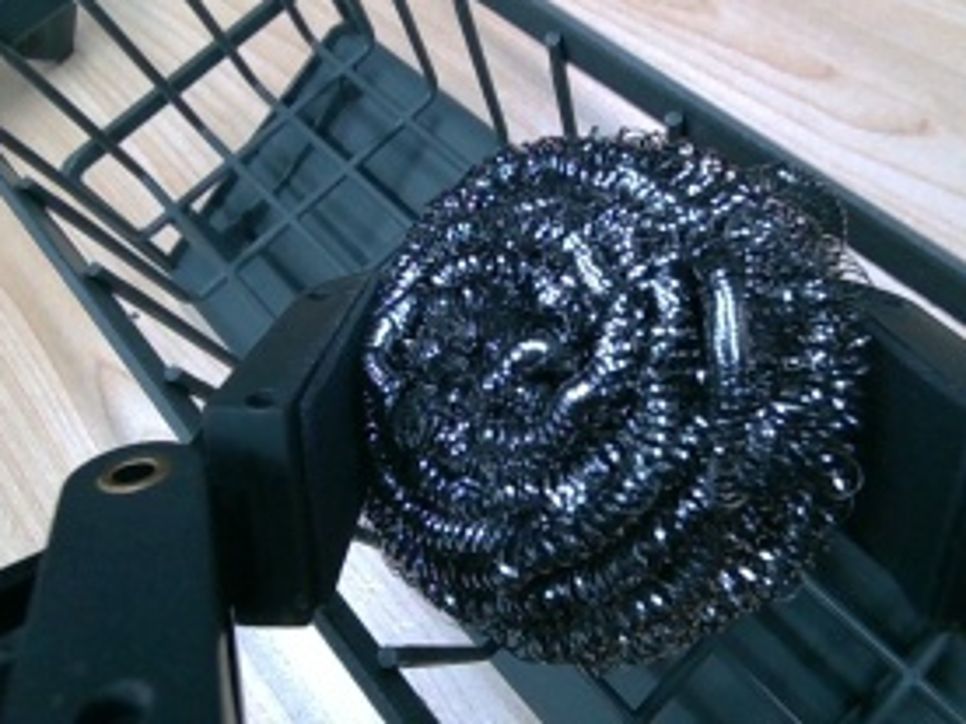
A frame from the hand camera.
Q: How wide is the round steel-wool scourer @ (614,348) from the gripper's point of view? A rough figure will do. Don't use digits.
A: Five centimetres
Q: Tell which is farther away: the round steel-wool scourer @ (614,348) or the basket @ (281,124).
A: The basket
